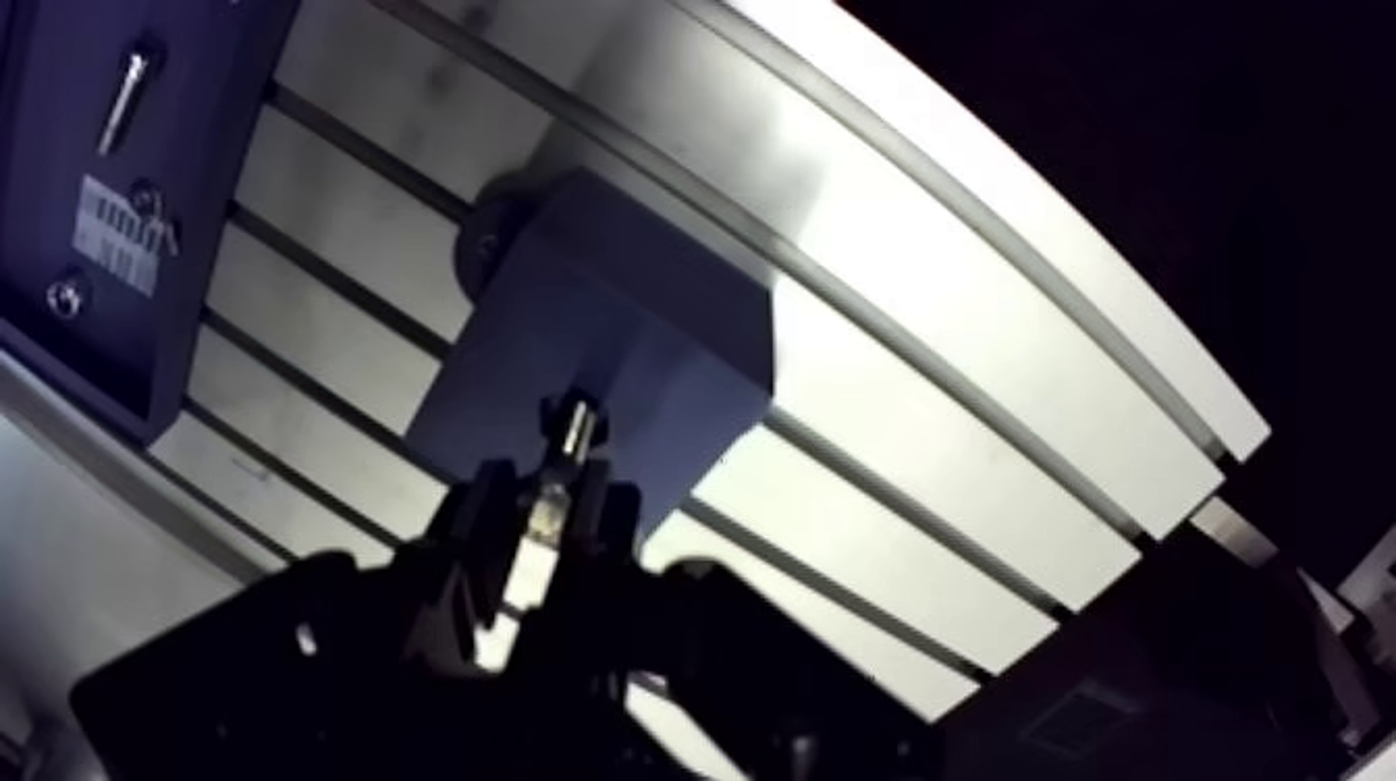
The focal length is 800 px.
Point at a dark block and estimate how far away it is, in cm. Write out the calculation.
Position in the image: (622, 318)
Edge pixels: (480, 302), (734, 439)
Apparent span = √((734 - 480)² + (439 - 302)²) = 289 px
Real span ≈ 7.3 cm
Depth = focal length × real span / apparent span = 800 × 7.3 / 289 = 20.2 cm
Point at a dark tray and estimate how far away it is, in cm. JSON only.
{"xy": [90, 248], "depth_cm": 25.9}
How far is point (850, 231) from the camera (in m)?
0.24
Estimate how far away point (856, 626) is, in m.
0.33
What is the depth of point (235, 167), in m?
0.24
